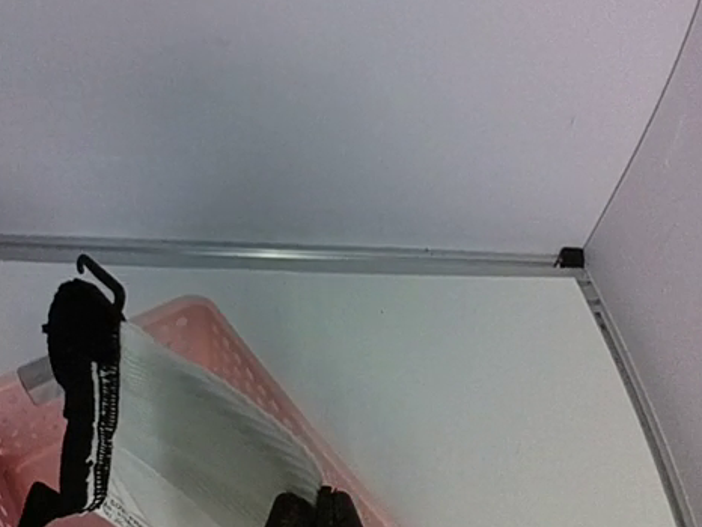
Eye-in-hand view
The depth at the point at (x=339, y=463) is 29 centimeters.
Comparing how far the point at (x=3, y=384) and the point at (x=416, y=14) are from the camera, the nearer is the point at (x=3, y=384).
Comparing the point at (x=535, y=440) with the point at (x=64, y=190), the object at greater depth is the point at (x=64, y=190).
Seen from the camera, the point at (x=145, y=258) lies at a depth of 50 centimeters.
From where the picture was taken, the point at (x=172, y=26) is about 38 centimeters away.
The distance separating the point at (x=339, y=463) and the point at (x=64, y=190) is roughly 39 centimeters.
